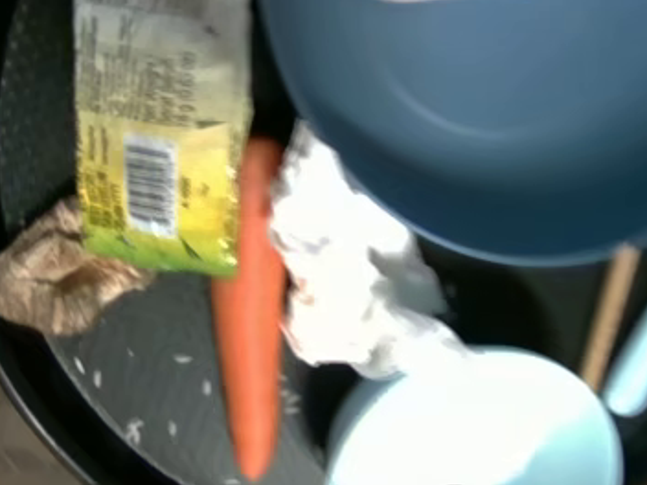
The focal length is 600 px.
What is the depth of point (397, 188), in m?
0.210
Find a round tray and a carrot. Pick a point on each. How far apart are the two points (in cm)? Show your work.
Round tray: at (2, 63), depth ≈ 20.7 cm
Carrot: at (247, 294), depth ≈ 21.5 cm
Difference across the image ≈ 11.8 cm
Depth difference = 21.5 − 20.7 = 0.8 cm
Total distance = √(difference across the image² + depth difference²) = √(11.8² + 0.8²) = 11.8 cm
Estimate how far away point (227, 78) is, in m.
0.173
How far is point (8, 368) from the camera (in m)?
0.219
